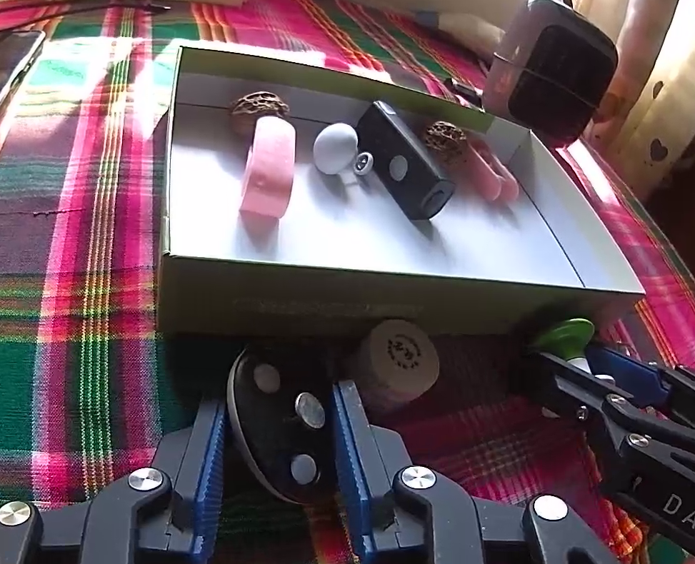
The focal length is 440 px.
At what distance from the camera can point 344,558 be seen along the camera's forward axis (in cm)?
10.8

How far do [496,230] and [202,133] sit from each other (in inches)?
6.59

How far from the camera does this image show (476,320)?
16.6 cm

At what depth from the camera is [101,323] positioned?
123mm

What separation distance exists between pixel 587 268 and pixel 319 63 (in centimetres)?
23.9

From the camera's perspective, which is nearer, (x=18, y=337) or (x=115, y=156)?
(x=18, y=337)

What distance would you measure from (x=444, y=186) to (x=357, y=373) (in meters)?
0.107

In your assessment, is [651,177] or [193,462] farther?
[651,177]

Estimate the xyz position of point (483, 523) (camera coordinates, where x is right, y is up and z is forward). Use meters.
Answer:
(0.027, -0.044, 0.071)

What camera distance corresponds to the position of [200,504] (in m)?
0.070

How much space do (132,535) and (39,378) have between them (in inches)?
2.89

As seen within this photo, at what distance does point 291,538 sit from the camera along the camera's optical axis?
10.7 cm

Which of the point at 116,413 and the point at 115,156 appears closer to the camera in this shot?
the point at 116,413

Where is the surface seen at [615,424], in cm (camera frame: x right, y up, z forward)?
(8.7, -4.4, 11.7)

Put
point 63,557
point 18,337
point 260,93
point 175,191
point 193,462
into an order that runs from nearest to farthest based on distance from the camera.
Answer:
1. point 63,557
2. point 193,462
3. point 18,337
4. point 175,191
5. point 260,93

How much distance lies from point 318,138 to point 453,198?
8.7 cm

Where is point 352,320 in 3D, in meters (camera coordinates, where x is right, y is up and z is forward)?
(0.002, -0.012, 0.144)

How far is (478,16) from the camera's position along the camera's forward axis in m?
0.563

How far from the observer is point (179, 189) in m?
0.168

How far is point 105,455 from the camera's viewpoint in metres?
0.100

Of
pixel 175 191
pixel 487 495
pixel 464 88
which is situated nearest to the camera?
pixel 487 495

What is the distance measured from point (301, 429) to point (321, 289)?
0.040 metres

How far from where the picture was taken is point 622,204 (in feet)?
1.319
